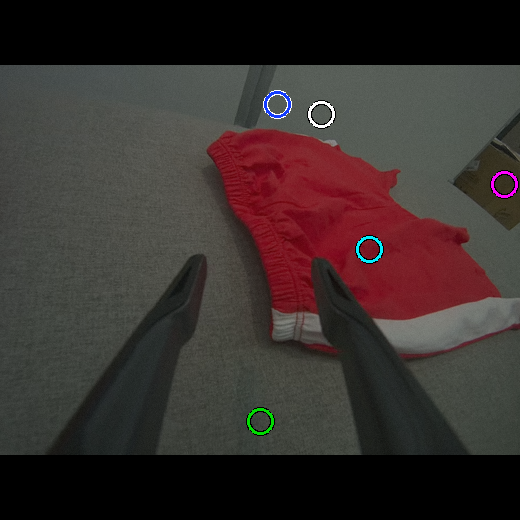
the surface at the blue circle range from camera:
67 cm
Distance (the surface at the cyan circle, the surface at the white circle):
64 cm
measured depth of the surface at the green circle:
14 cm
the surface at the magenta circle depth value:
95 cm
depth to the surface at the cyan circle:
23 cm
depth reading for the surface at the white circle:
72 cm
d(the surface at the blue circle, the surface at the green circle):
72 cm
